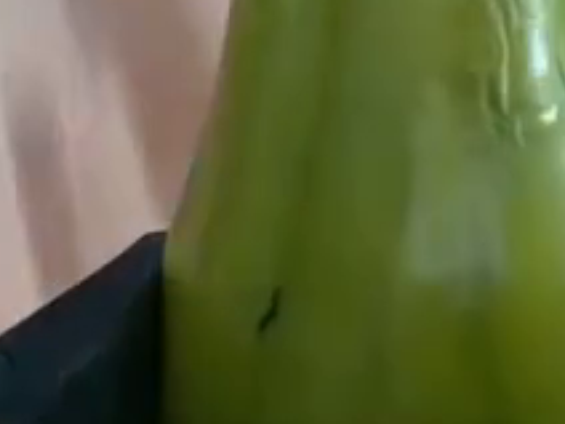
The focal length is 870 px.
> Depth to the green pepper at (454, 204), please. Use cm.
It's 7.0 centimetres away.
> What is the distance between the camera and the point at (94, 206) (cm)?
Somewhere near 32.8 centimetres.
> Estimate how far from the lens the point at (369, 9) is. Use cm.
About 7.6 centimetres.
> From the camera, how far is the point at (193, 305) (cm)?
8.3 centimetres or so.
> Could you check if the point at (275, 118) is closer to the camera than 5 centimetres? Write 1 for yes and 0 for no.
0
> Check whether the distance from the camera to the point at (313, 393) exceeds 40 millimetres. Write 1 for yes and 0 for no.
1
